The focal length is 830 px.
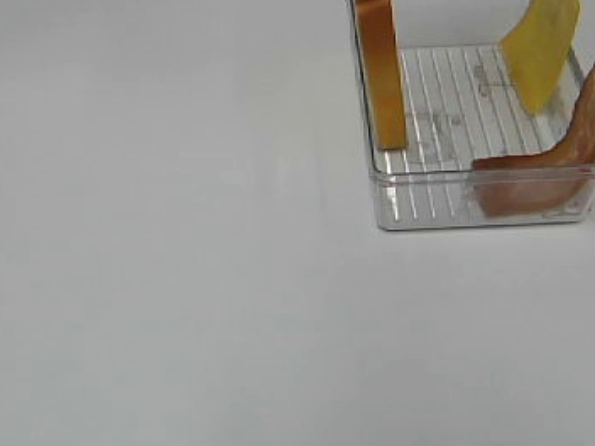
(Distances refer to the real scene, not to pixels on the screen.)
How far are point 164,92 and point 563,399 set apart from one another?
0.328 metres

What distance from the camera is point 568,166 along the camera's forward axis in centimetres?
45.9

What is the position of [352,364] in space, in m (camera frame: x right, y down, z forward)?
(0.028, 0.072, 0.420)

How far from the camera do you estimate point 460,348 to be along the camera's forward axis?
42.5 centimetres

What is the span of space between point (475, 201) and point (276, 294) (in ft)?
0.411

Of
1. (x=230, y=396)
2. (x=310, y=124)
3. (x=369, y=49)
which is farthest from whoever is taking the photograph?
(x=310, y=124)

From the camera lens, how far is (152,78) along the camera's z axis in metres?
0.582

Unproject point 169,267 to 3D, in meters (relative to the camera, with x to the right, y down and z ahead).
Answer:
(-0.071, 0.025, 0.467)

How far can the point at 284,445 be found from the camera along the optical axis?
1.279 ft

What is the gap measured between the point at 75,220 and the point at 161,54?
163mm

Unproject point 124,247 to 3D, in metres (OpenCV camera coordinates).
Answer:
(-0.098, 0.014, 0.478)

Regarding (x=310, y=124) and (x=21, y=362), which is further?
(x=310, y=124)

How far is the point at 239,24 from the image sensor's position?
623mm

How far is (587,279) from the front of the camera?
454 millimetres

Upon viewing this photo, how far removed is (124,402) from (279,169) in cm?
17.9

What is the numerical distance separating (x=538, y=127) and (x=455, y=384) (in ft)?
0.676

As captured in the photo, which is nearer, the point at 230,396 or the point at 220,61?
the point at 230,396

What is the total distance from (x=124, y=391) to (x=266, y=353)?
72 mm

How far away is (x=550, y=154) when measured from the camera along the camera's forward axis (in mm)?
497

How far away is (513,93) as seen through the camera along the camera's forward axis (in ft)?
1.840

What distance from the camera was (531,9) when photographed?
55.5cm

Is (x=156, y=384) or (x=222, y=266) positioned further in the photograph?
(x=222, y=266)

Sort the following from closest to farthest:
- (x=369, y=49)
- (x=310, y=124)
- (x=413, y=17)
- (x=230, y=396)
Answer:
(x=230, y=396), (x=369, y=49), (x=310, y=124), (x=413, y=17)
